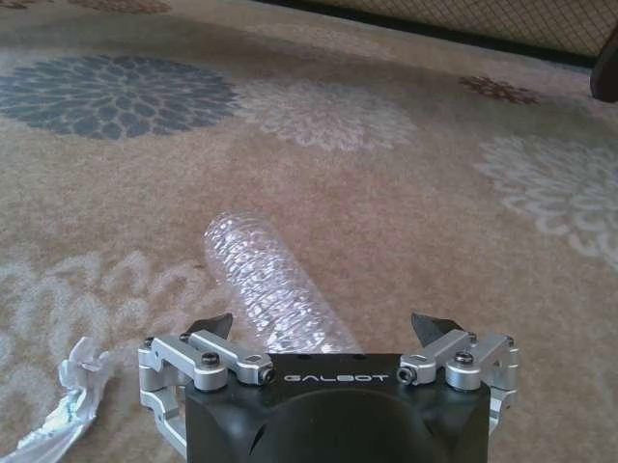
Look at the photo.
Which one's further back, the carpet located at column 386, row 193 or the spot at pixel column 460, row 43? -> The spot at pixel column 460, row 43.
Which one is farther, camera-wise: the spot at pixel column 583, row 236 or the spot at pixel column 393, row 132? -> The spot at pixel column 393, row 132.
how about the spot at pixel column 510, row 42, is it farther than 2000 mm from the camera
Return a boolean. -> False
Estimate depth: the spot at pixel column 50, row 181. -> 405 mm.
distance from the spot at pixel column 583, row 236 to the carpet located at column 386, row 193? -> 253 mm.
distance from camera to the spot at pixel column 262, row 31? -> 1113 mm.
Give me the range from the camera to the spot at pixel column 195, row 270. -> 335 mm.
